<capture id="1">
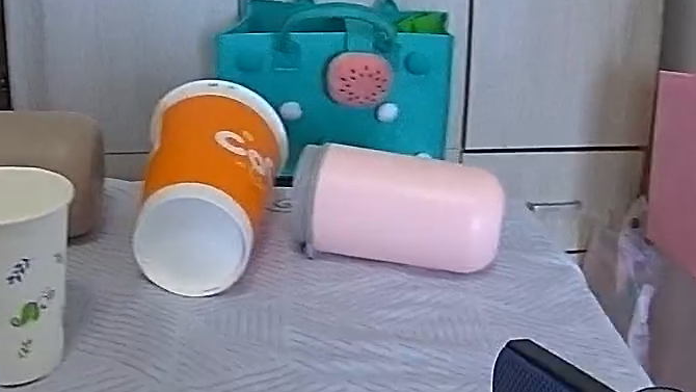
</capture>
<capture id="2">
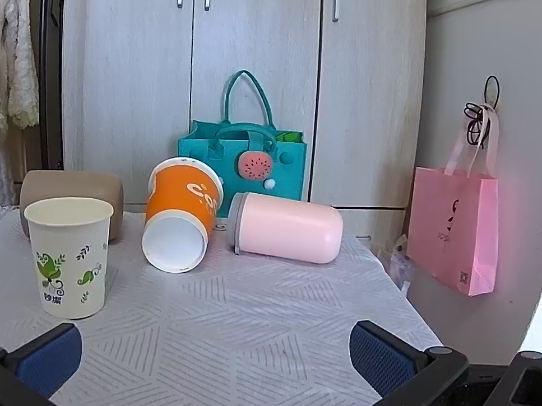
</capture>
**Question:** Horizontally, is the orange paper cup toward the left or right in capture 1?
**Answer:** Left

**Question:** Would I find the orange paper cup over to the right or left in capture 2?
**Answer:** Left

